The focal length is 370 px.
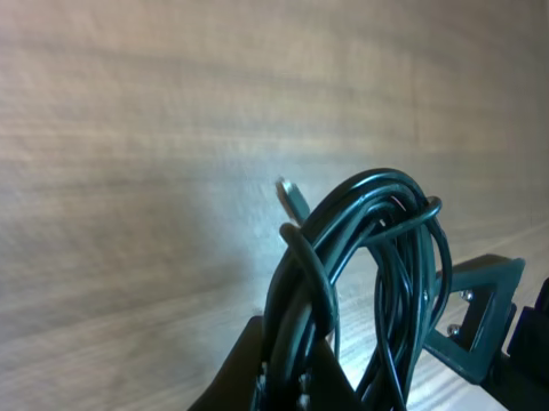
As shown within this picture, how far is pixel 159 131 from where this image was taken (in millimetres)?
209

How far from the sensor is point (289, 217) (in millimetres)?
266

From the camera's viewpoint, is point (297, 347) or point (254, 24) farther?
point (254, 24)

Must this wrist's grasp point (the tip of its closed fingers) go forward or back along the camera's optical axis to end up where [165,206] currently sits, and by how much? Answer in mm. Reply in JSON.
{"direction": "forward", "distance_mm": 113}

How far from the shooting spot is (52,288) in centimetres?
17.4

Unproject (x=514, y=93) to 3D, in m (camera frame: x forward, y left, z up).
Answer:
(0.521, -0.346, 0.163)

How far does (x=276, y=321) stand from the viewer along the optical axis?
81 millimetres

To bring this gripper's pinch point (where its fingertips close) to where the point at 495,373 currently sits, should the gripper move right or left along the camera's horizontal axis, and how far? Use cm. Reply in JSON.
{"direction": "right", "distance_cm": 10.7}

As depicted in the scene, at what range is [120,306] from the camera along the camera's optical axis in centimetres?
19.1

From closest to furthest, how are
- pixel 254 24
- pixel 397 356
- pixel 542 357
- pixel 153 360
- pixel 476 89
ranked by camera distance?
pixel 397 356
pixel 542 357
pixel 153 360
pixel 254 24
pixel 476 89

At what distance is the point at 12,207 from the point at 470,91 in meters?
0.466

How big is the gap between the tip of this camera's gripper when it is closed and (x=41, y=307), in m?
0.133

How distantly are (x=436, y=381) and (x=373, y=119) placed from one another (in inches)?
10.46

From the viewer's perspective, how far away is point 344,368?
0.937ft

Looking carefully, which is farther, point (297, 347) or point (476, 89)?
point (476, 89)

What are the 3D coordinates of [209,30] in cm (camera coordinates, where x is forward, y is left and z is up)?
(23.1, 4.0, 10.9)

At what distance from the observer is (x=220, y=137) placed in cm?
23.2

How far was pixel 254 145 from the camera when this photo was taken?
247 millimetres

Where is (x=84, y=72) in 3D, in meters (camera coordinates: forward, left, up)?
(0.187, 0.095, 0.067)

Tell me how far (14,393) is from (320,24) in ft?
0.980

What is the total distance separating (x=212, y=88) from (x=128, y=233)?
101 millimetres

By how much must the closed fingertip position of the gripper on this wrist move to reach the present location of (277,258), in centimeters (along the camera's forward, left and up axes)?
(15.7, 0.0, -0.2)

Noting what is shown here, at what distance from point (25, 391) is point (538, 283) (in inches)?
24.64

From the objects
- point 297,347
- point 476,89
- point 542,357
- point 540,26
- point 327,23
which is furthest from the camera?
point 540,26

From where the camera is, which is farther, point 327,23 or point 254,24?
point 327,23

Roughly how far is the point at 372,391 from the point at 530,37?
0.675m

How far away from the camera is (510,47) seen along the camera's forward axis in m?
0.521
